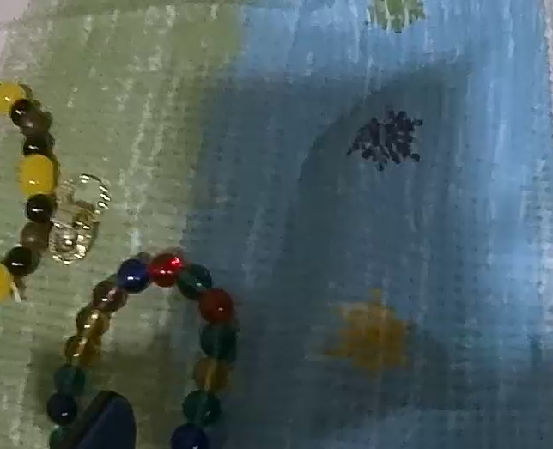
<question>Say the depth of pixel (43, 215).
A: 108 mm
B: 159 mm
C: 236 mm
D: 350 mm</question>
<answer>B</answer>
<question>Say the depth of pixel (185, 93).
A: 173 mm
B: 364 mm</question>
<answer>A</answer>
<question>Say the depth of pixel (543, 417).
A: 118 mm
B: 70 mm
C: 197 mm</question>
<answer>A</answer>
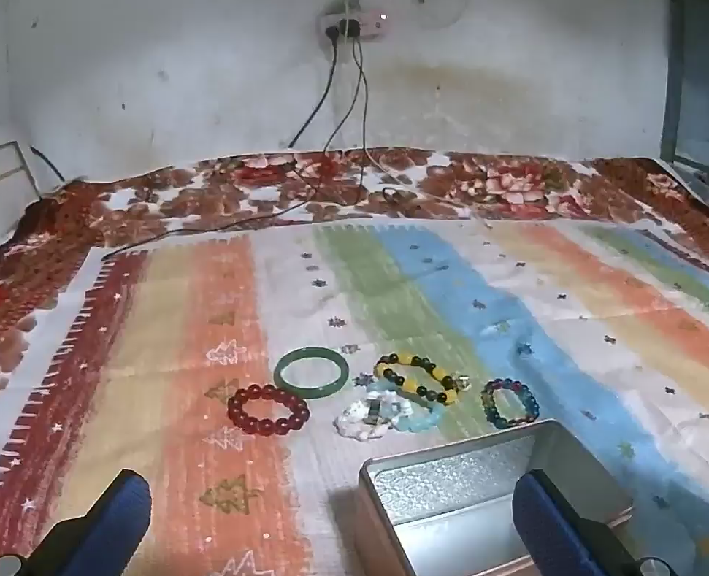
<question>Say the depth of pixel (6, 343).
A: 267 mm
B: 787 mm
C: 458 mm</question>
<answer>C</answer>
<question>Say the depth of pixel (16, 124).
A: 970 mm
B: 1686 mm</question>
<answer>A</answer>
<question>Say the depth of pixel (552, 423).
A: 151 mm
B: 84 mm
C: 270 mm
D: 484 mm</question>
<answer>C</answer>
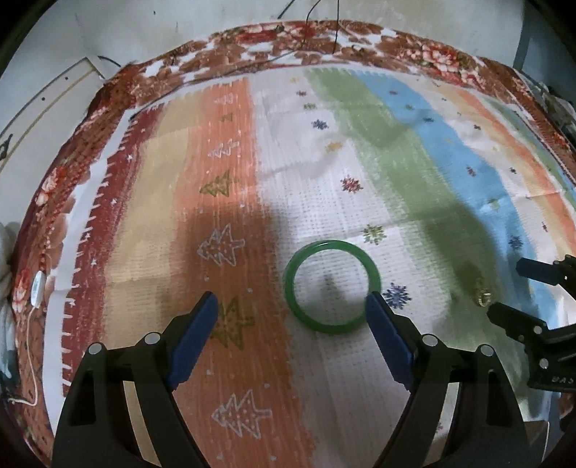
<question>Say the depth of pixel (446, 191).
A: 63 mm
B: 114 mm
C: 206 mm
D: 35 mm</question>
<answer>C</answer>
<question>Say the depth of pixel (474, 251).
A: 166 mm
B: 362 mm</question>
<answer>A</answer>
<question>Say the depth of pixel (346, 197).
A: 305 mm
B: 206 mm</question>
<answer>B</answer>
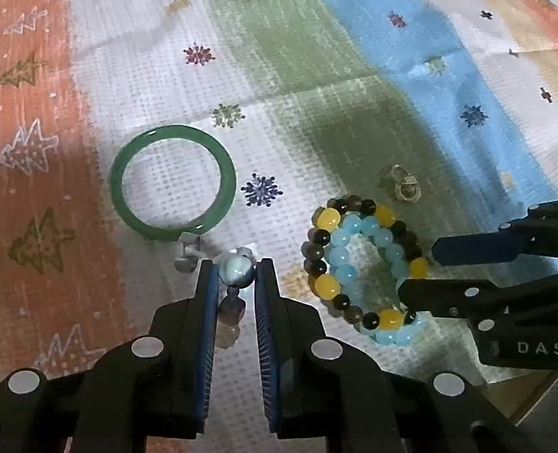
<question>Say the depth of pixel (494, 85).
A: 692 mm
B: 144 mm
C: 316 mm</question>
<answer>C</answer>
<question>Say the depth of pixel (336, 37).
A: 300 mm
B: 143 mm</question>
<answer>A</answer>
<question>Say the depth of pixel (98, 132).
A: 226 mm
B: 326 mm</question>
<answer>A</answer>
